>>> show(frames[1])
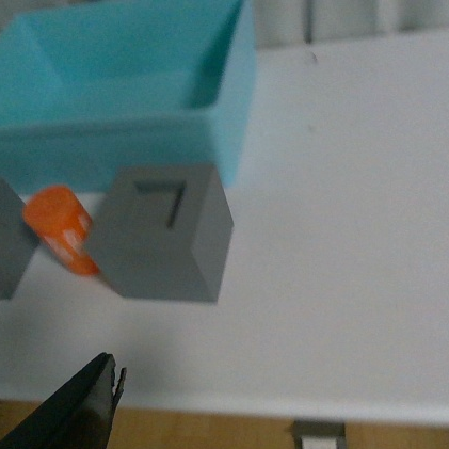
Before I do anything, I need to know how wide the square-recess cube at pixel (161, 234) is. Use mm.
123 mm
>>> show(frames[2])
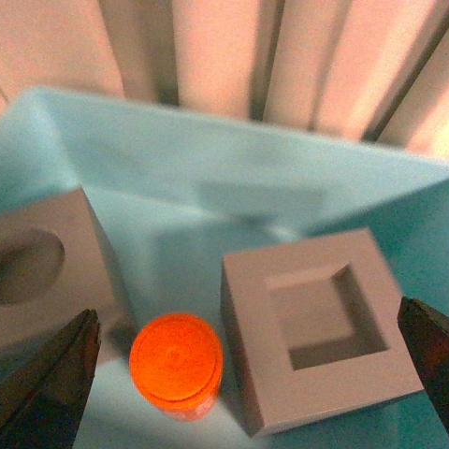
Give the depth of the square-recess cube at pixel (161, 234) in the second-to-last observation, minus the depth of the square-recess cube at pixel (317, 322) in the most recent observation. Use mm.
125 mm
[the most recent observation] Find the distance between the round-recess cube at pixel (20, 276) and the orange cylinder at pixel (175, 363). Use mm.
111 mm
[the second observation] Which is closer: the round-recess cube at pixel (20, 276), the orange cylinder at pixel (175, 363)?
the orange cylinder
